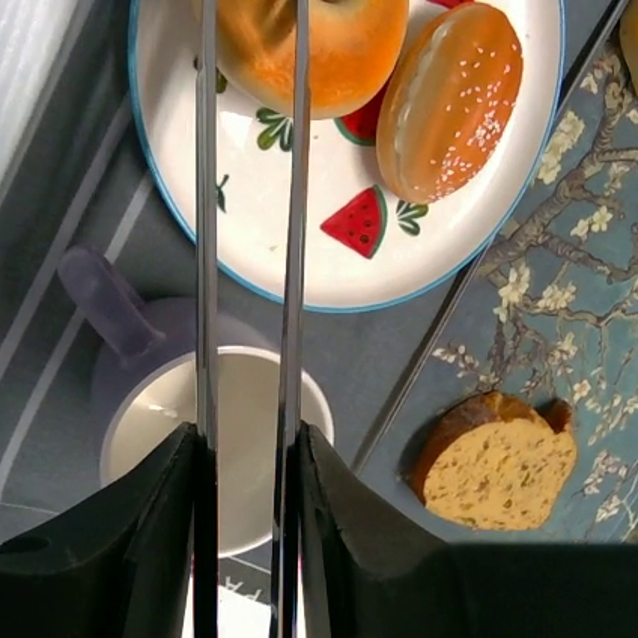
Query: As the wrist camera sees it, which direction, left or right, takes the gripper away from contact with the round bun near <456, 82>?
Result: left
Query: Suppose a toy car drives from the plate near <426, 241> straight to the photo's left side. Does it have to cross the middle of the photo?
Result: yes
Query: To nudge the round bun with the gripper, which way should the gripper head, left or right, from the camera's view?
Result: right
